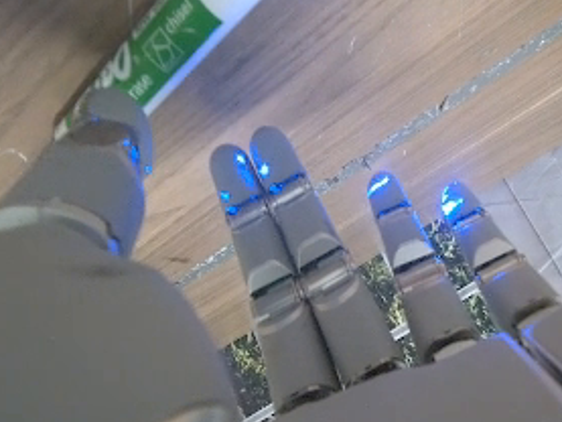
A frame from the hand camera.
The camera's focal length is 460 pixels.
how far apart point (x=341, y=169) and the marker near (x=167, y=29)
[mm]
173 mm
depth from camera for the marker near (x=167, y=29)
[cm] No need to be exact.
15 cm
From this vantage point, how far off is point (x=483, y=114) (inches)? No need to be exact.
12 in
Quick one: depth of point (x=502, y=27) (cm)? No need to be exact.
23 cm
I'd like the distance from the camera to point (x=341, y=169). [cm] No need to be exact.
30 cm
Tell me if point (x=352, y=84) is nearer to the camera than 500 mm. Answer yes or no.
yes
